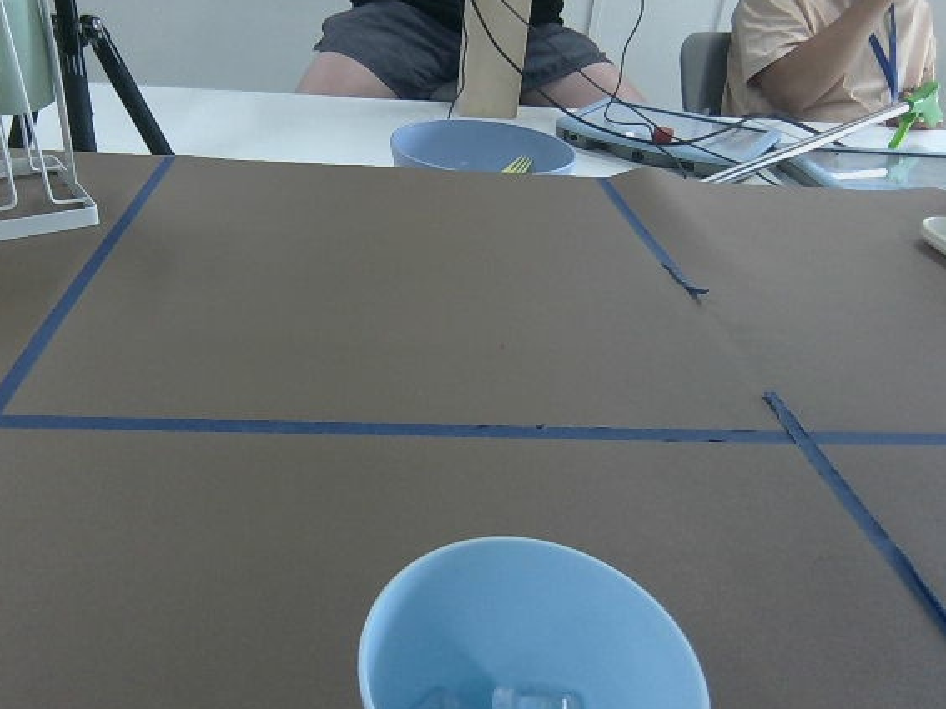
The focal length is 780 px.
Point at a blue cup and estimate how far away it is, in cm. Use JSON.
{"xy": [488, 613], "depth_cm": 21.1}
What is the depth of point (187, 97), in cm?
127.9
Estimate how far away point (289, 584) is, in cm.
29.5
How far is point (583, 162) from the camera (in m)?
1.123
